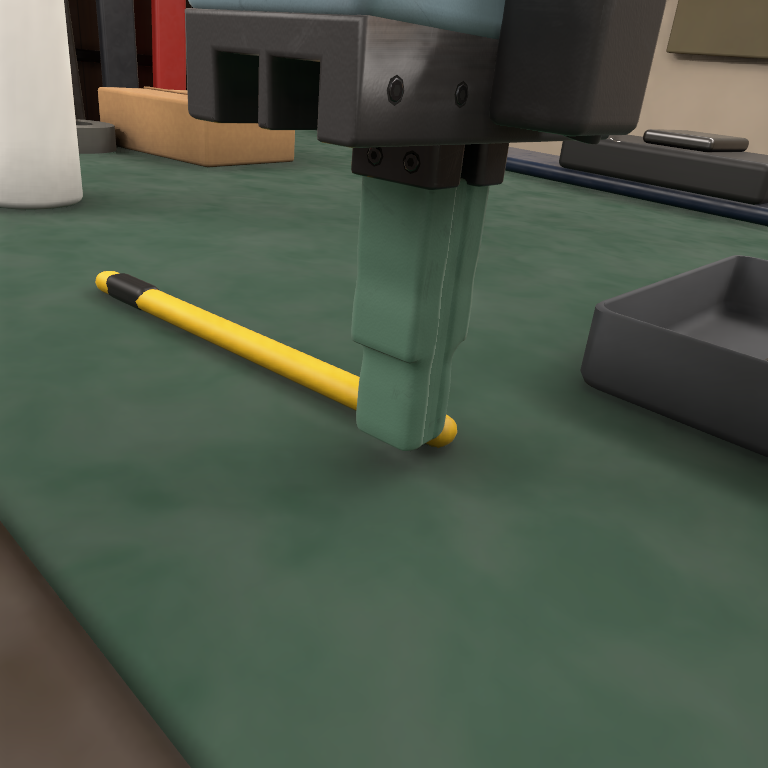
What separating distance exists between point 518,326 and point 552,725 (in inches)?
8.81

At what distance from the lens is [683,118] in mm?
1631

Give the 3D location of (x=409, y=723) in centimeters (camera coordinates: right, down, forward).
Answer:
(0.5, 6.2, 12.3)

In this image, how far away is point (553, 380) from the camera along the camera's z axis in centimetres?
27.1

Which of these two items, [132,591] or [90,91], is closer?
[132,591]

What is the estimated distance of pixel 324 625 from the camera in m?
0.142

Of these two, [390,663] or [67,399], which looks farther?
[67,399]

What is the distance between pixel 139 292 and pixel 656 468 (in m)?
0.220

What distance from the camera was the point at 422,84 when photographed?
0.395 ft

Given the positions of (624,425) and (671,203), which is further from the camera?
(671,203)

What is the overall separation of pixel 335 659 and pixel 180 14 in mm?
2001

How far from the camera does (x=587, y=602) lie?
0.156 meters

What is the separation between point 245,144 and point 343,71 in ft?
2.113

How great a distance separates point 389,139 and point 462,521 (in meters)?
0.103

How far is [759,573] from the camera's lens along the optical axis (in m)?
0.171

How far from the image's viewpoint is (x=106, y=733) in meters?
0.110

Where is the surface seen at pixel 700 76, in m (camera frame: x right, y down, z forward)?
(0.747, -0.726, 1.583)

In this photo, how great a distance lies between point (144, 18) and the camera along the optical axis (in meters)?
1.835

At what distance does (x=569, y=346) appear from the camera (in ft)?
1.009

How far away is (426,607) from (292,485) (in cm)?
5.6

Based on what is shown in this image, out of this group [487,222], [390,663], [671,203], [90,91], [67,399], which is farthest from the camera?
[90,91]

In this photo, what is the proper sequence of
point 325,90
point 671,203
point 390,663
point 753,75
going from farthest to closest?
point 753,75 → point 671,203 → point 390,663 → point 325,90

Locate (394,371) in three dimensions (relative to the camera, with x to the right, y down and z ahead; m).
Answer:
(0.003, -0.003, 0.182)
